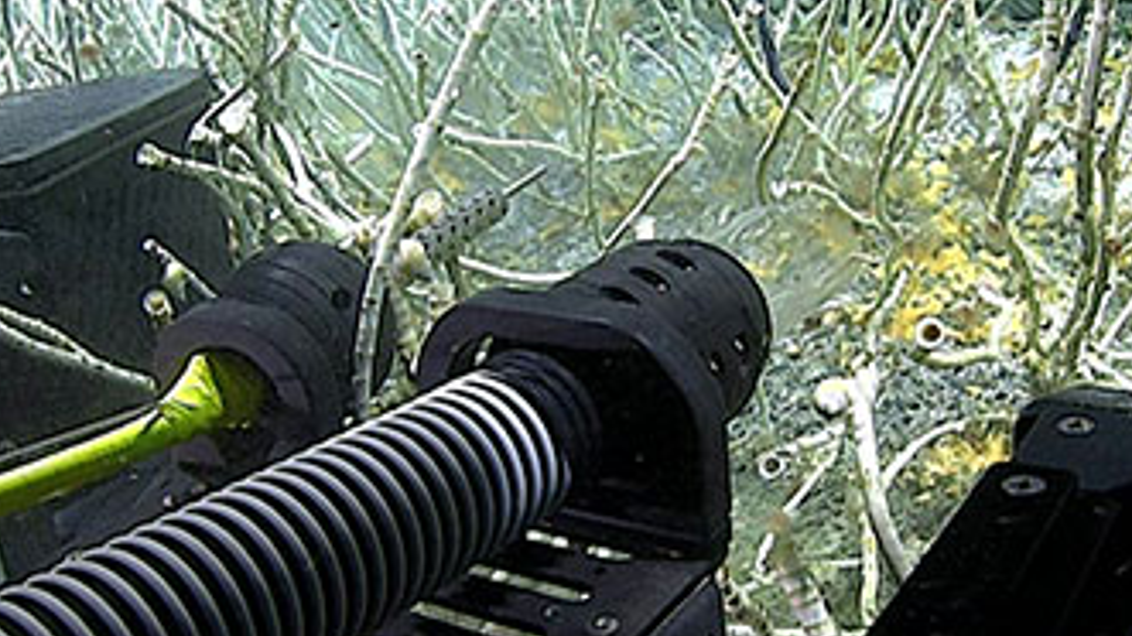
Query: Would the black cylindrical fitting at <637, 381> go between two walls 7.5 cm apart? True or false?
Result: false
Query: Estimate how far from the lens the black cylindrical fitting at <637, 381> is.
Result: around 58.6 cm
